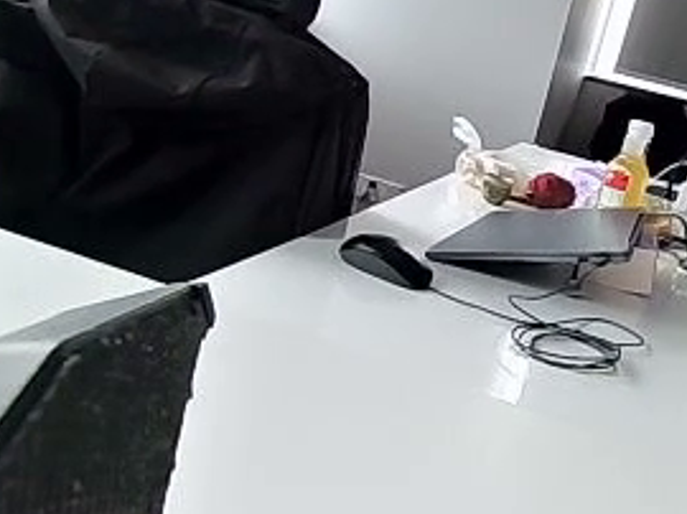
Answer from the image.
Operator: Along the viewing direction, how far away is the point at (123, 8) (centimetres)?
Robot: about 84.7 centimeters
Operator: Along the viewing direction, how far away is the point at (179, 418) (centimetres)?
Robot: about 9.7 centimeters
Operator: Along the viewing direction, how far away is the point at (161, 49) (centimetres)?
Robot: about 83.4 centimeters
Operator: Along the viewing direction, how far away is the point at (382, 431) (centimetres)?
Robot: about 50.0 centimeters
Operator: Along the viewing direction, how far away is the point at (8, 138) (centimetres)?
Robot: about 90.7 centimeters
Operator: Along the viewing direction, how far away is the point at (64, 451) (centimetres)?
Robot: about 7.1 centimeters
